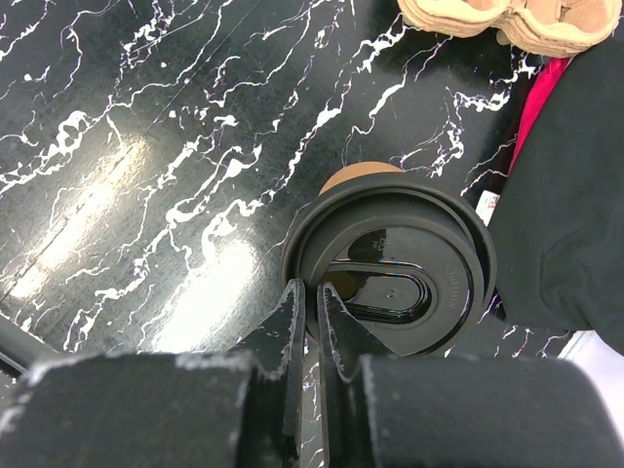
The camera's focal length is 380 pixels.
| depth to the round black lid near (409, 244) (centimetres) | 14.1 |
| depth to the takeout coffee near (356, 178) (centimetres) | 14.4 |
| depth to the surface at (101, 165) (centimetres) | 37.3 |
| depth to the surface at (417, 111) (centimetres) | 41.0 |
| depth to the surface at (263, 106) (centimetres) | 39.0 |
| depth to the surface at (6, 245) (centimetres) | 36.6 |
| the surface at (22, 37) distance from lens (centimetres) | 35.9 |
